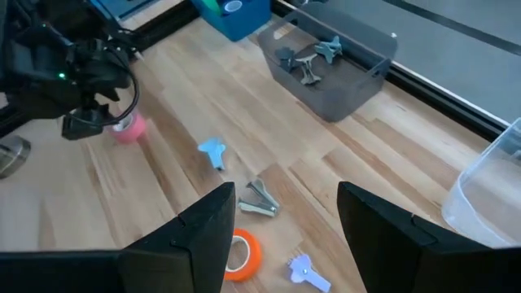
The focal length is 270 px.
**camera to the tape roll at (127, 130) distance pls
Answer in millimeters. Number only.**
485

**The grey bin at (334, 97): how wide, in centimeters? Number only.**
20.8

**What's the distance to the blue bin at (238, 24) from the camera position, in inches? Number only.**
22.1

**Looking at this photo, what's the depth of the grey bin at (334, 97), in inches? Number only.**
14.6

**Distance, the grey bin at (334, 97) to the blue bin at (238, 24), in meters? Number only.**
0.312

